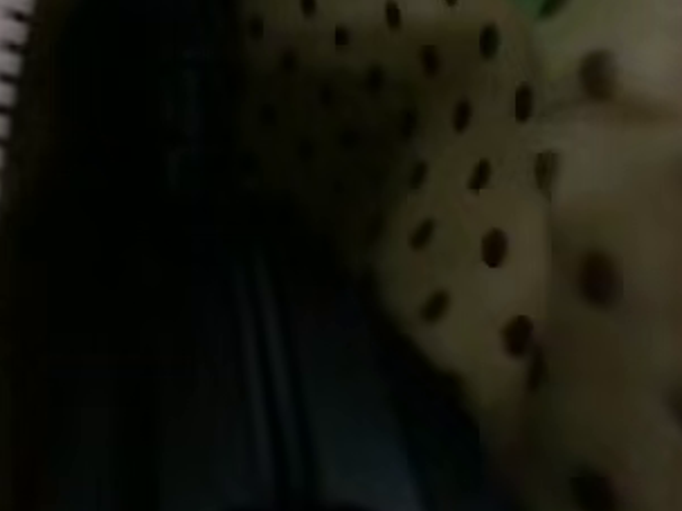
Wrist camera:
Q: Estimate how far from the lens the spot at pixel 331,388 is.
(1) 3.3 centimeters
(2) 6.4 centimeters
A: (2) 6.4 centimeters
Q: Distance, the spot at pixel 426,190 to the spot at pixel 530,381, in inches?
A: 0.9 inches.
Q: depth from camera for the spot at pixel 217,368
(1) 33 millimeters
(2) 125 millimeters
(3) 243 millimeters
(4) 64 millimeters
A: (4) 64 millimeters
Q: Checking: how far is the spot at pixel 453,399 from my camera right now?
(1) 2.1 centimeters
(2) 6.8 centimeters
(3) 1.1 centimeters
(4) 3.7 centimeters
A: (2) 6.8 centimeters
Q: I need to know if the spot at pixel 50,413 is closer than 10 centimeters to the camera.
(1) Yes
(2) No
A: (1) Yes
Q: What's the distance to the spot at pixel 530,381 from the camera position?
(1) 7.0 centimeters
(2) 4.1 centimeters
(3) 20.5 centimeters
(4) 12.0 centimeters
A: (1) 7.0 centimeters
